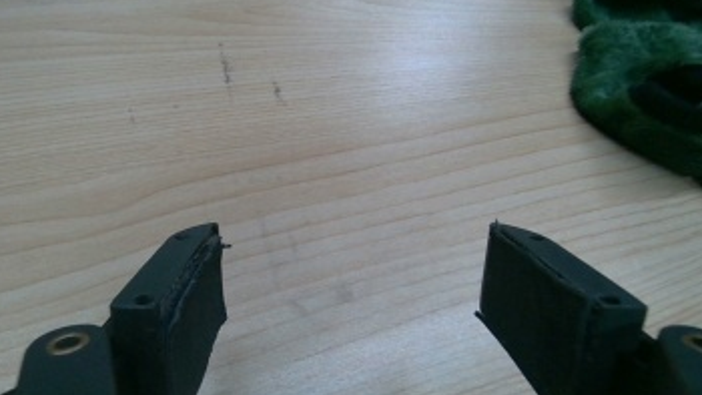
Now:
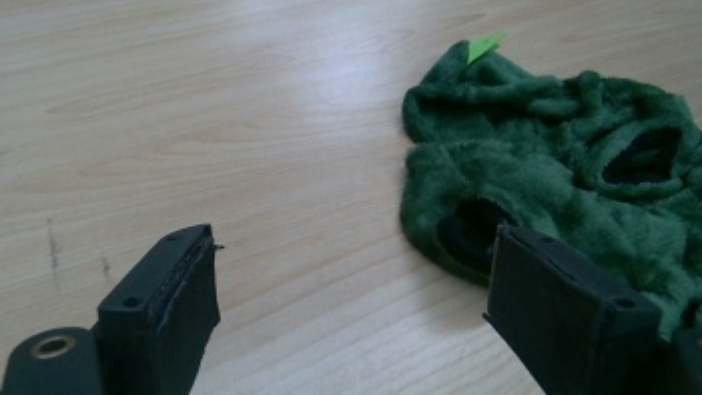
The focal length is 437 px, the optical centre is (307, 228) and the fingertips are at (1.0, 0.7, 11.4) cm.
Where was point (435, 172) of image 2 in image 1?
[618, 50]
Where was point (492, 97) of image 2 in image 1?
out of view
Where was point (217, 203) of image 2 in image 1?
[382, 54]
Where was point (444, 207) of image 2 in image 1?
[628, 81]
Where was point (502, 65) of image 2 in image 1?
out of view
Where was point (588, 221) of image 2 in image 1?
out of view
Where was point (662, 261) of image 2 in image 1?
out of view
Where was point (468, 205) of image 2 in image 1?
[666, 73]
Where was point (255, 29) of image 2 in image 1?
out of view
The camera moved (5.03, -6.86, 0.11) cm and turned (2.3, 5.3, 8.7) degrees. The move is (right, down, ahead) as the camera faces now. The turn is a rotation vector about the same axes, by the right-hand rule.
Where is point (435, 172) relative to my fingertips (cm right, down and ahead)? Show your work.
In image 1: (618, 50)
Lens distortion: small
Corrected for the turn = (618, 50) rotated by (-2.3, -5.3, -8.7) degrees = (530, 41)
Disparity in y = 41 - 172 = -131 px
Pixels from centre = 41 - 228 = -187 px
Depth = (focal length * move down - pixels from centre * move ahead) / disparity = (437 * (-6.86) - (-187) * 0.11) / (-131) = (-2997.82 - (-20.57)) / (-131) = -2977.25 / (-131) = 22.7 cm
Right of the camera = (x - centre x) * depth / focal length = (435 - 307) * 22.7 / 437 = 6.6 cm
Down from the camera = (y - centre y) * depth / focal length = (172 - 228) * 22.7 / 437 = -2.9 cm
From the fingertips = (right, down, depth) - fingertips = (6.6, -2.9, 22.7) - (1.0, 0.7, 11.4) = (5.6, -3.6, 11.3) cm
Is that point where the fingertips would close? no
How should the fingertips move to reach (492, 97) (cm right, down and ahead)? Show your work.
In image 1: out of view, so can't triangulate
Depth ≈ 25.2 cm
Right of the camera ≈ 10.8 cm
Down from the camera ≈ -7.7 cm
From the fingertips = (right, down, depth) - fingertips = (10.8, -7.7, 25.2) - (1.0, 0.7, 11.4) = (9.8, -8.4, 13.8) cm
Is that point where the fingertips would close? no
